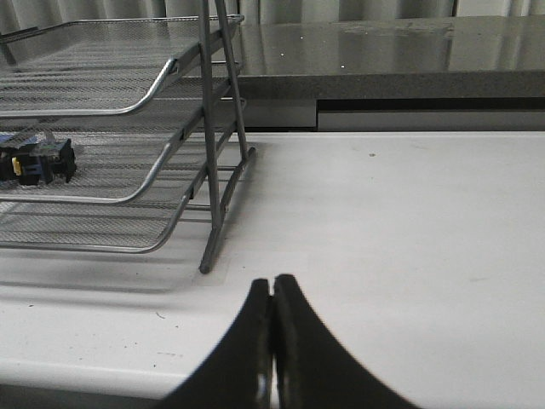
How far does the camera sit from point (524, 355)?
29.6cm

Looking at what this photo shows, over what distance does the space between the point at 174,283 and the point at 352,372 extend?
0.332m

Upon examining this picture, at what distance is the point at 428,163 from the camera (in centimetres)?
56.5

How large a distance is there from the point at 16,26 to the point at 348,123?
3.686ft

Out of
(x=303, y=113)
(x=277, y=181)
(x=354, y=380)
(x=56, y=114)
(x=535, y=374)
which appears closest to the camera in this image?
(x=354, y=380)

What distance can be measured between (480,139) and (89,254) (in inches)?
21.59

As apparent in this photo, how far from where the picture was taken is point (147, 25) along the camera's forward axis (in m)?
0.609

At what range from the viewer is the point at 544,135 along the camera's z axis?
0.624 m

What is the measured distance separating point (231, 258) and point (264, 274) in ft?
0.137

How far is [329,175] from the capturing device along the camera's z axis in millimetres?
552

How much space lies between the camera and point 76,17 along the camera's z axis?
1.305 meters

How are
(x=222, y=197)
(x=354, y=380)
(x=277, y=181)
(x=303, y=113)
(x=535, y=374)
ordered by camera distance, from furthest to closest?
(x=303, y=113)
(x=277, y=181)
(x=222, y=197)
(x=535, y=374)
(x=354, y=380)

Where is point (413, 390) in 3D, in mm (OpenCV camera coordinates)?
(94, 129, 278)

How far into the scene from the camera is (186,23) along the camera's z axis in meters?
0.617

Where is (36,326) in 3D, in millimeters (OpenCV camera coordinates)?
(-190, 107, 343)

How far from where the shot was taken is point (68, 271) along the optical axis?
402 millimetres

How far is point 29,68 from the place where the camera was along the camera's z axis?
477mm

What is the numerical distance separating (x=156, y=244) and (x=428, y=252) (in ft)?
0.825

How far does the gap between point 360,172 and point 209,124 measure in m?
0.237

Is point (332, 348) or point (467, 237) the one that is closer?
point (332, 348)

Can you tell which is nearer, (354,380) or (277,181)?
(354,380)

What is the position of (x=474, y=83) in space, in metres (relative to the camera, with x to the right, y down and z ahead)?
(0.292, -0.158, 0.604)

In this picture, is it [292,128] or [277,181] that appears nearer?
[277,181]
